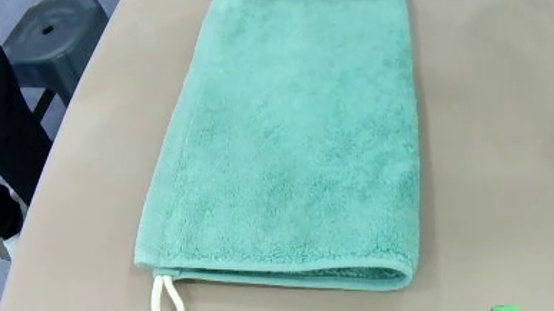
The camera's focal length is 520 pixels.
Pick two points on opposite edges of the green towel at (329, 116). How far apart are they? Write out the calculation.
Physical size ~ 18.0 cm
Endpoints: (176, 108), (416, 122)
Size in pixels = sqrt((416 - 176)**2 + (122 - 108)**2) = 240 px
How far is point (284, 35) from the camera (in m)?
0.419
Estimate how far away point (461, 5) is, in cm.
45.7
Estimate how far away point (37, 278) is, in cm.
30.2
